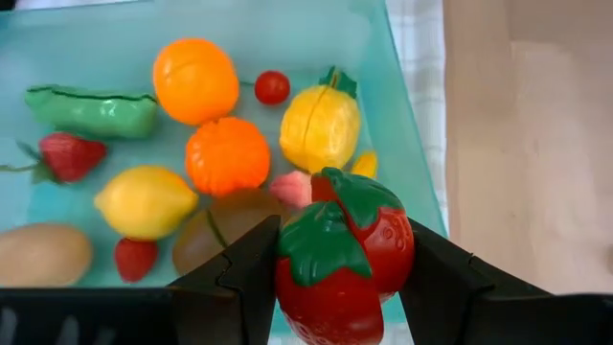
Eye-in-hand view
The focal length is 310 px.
**Question:** Taking depth into account, what's the distance between point (x=366, y=147) and the toy strawberry seen at (x=342, y=258) in centimetres? No need to be exact. Digits only.
**Answer:** 15

**Question:** How far into the scene is the toy strawberry seen at (x=342, y=258), counting from the camera in centimetres? No need to be exact. Digits only.
**Answer:** 7

**Question:** Could you tell me how far apart point (x=136, y=294) and point (x=134, y=27) really are in centimetres? No need to be exact. Digits only.
**Answer:** 21

**Question:** Tell me the distance from the viewpoint to point (x=432, y=270). (Unit: centimetres) No need to be exact. Digits only.
**Answer:** 7

**Question:** What's the camera's distance to point (x=134, y=27) in centimetres? No need to be exact. Digits only.
**Answer:** 20

**Question:** Which is farther away in this picture, point (x=386, y=141) or point (x=461, y=60)?
**Answer:** point (x=461, y=60)

**Question:** Give the depth of point (x=264, y=93) relative to the camera. (Unit: centimetres) No need to be exact. Digits only.
**Answer:** 22

**Question:** the camera and point (x=136, y=294) less than 6 cm apart? Yes or no?
**Answer:** yes

